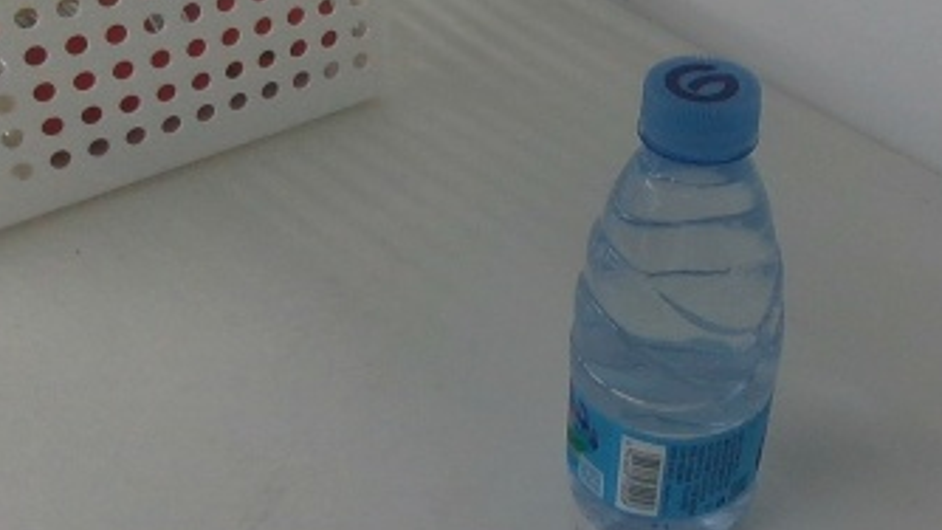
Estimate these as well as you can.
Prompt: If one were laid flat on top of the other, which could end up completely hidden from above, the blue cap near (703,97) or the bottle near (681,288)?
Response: The blue cap

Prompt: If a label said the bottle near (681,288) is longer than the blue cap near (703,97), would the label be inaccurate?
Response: No

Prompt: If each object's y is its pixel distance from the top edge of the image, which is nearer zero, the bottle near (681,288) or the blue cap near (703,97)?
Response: The blue cap

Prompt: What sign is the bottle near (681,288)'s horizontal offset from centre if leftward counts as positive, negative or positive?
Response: Negative

